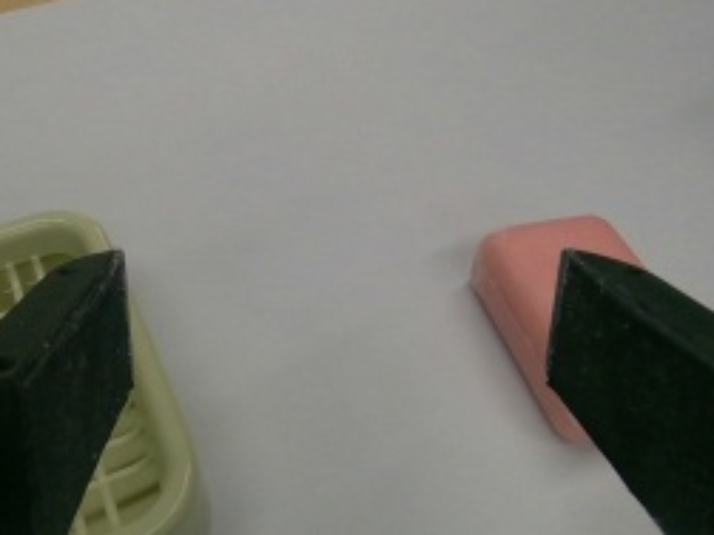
Which one's further back, the dish seen at (166, 459) or the bar seen at (521, 283)? The bar.
Checking: how far is the surface at (519, 246) from my camera right now? Report lengths in cm. ~22.7cm.
Measure the straight-line distance from the surface at (519, 246) to the bar seen at (521, 283). Report lengths in cm. ~1.5cm.
Could you check which is nearer to the camera, the surface at (265, 359) or the surface at (41, 7)? The surface at (265, 359).
